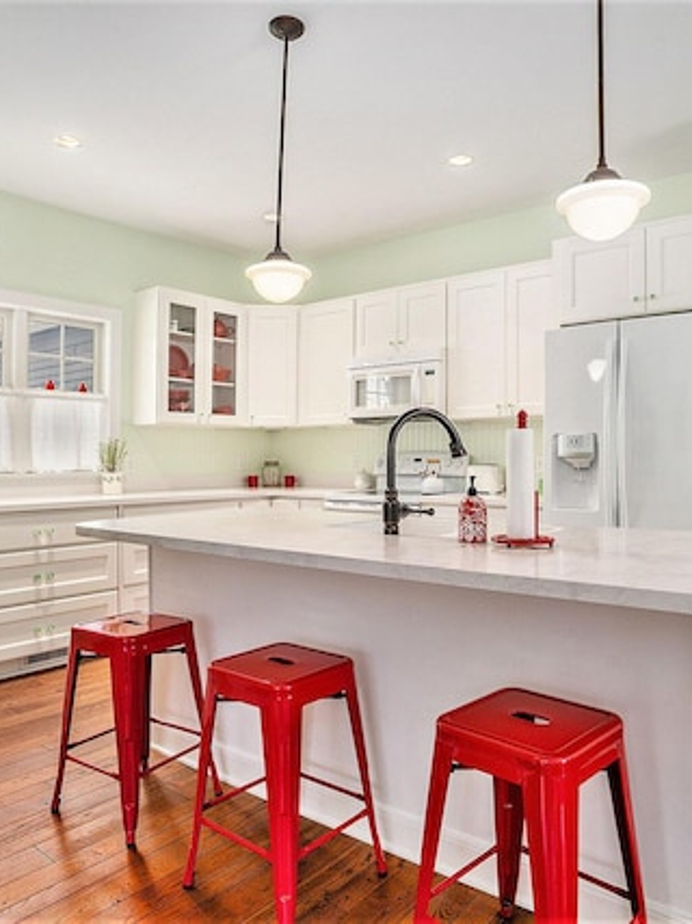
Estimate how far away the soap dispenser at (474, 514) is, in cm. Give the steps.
Opposite edges: (473, 476), (472, 543)
Actual size ≈ 18.1 cm
Size in the image = √((473 − 472)² + (543 − 476)²) = 67 px
Focal length ≈ 750 px
Distance from the camera = focal length × actual size / size in the image = 750 × 18.1 / 67 = 202.6 cm
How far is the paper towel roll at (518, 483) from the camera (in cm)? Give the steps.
Opposite edges: (521, 427), (520, 538)
Actual size ≈ 28.1 cm
Size in the image = √((521 − 520)² + (538 − 427)²) = 111 px
Distance from the camera = focal length × actual size / size in the image = 750 × 28.1 / 111 = 189.9 cm
